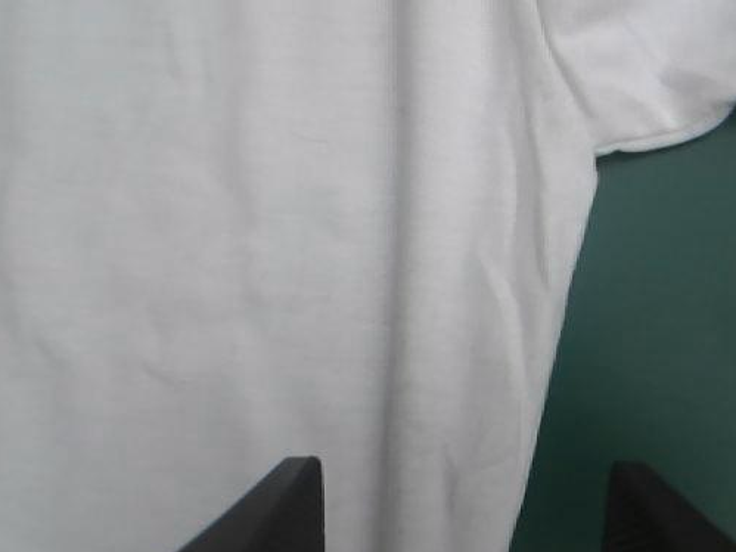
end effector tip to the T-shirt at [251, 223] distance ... 0.105 m.
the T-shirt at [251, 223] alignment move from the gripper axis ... 0.055 m left, 0.029 m up.
